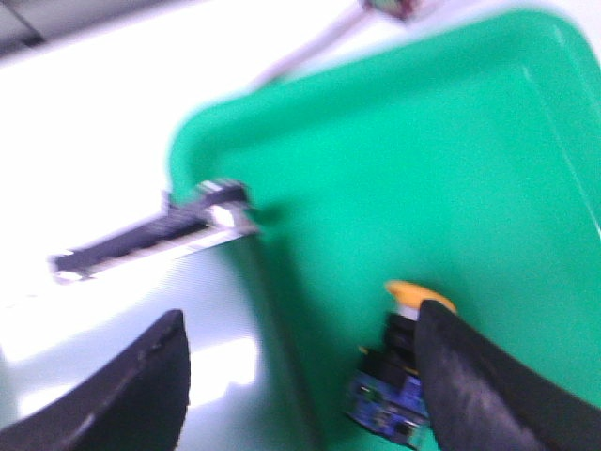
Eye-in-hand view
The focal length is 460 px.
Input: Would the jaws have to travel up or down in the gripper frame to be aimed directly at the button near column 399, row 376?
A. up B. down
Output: B.
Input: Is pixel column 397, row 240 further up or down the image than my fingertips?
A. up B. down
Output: A.
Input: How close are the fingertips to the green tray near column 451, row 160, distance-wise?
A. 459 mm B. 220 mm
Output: B.
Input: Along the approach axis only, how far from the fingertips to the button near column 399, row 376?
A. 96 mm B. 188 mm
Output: A.
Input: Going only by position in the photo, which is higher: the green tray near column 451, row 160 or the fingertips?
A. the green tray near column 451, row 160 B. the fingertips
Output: A.
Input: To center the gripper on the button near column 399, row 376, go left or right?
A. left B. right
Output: B.
